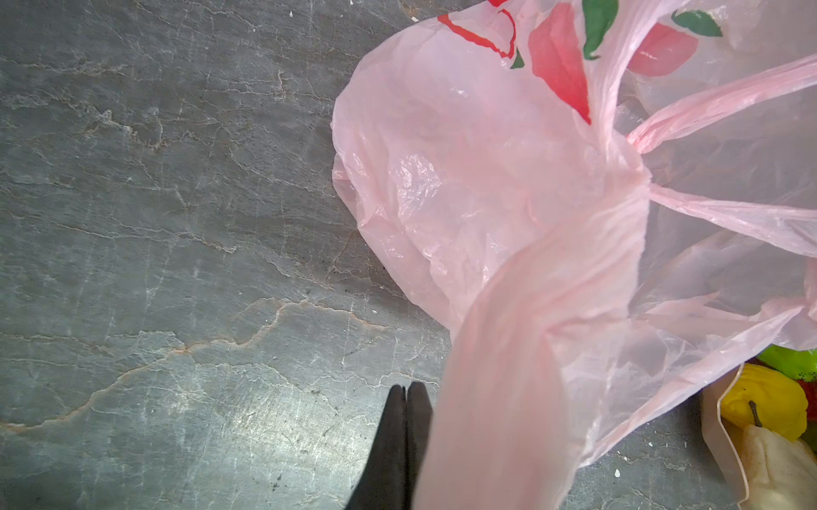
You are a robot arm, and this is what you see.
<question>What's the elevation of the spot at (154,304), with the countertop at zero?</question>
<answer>0 mm</answer>
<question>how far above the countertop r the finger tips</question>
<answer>133 mm</answer>
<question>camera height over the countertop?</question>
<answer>229 mm</answer>
